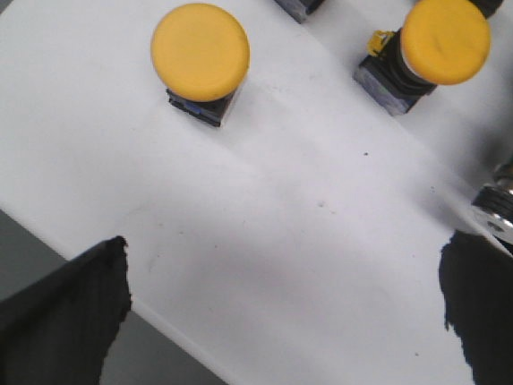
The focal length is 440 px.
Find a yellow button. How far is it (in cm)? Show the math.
Location: (200, 43)
Opposite edges: (151, 52), (249, 52)
Size in pixels = 249 - 151 = 98 px
Physical size ~ 3.8 cm
Depth = focal length * physical size / size in pixels = 440 * 3.8 / 98 = 17.1 cm
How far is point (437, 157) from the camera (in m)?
0.26
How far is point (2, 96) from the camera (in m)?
0.23
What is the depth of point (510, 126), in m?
0.26
